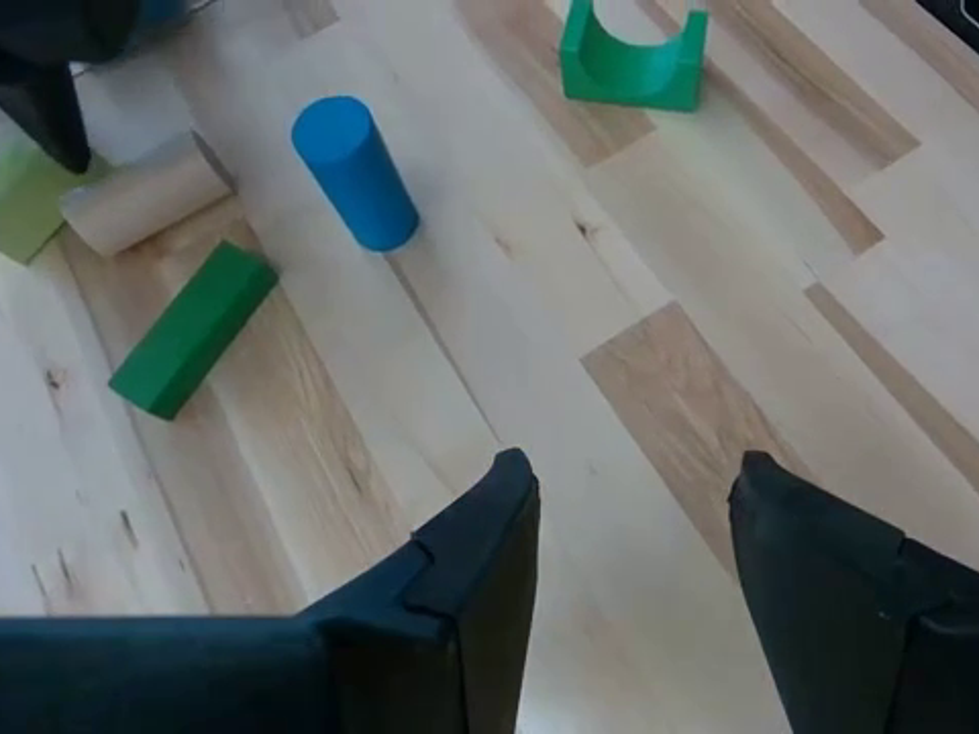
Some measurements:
Question: If you pan a magnifier upward starting at the photo's bottom edge, which of the green arch block at (635, 54) or the blue cylinder at (355, 172) does it pass over first?
Answer: The blue cylinder.

Question: If a crop box centered on the blue cylinder at (355, 172) were slid until it was centered on the green arch block at (635, 54), would it slide left or right?
Answer: Right.

Question: When passing the blue cylinder at (355, 172) over to the green arch block at (635, 54), does the object travel leftward in the photo?
Answer: No.

